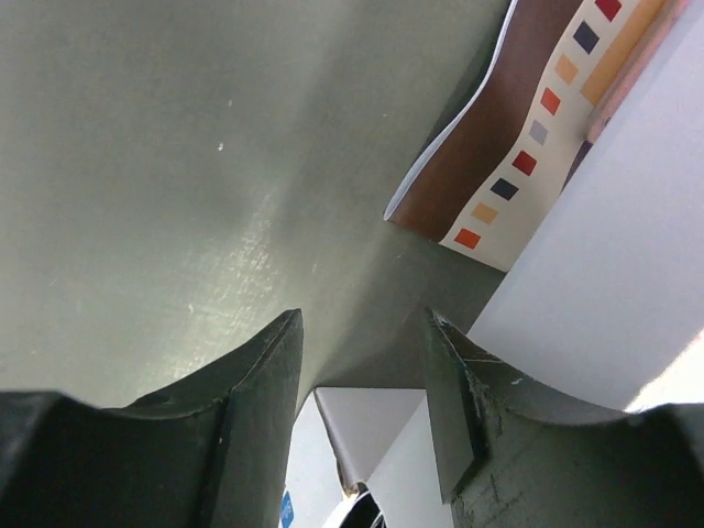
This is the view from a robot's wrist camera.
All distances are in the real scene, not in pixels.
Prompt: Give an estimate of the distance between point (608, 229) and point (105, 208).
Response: 15.2 cm

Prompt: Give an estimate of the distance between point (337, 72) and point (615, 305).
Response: 11.3 cm

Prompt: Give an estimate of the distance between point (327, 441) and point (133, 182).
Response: 14.4 cm

